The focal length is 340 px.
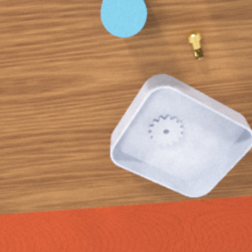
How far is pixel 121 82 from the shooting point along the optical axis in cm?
47.4

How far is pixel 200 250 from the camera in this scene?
1.713 m

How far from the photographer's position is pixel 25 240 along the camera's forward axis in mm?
1668

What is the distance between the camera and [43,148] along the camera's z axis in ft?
1.750

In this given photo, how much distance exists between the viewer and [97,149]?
0.535m

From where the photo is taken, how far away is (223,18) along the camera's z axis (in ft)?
1.407

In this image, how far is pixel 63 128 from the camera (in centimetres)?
51.4

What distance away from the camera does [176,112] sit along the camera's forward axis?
0.496 metres

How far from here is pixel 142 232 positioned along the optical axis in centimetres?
163.8
